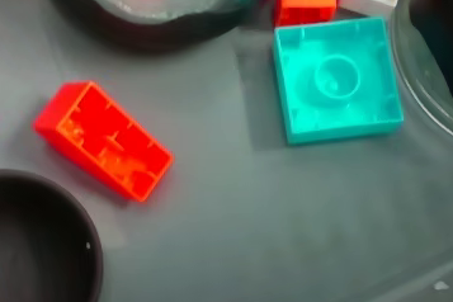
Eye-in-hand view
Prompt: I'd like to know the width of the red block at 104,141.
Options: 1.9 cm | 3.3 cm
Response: 1.9 cm

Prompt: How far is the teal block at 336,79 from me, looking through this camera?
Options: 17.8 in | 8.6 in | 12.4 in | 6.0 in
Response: 8.6 in

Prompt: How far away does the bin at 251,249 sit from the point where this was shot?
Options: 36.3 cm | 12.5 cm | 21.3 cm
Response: 21.3 cm

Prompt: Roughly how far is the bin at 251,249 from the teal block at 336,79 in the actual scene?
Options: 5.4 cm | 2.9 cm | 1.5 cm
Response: 5.4 cm

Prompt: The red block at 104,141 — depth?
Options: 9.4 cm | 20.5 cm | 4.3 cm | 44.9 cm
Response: 20.5 cm

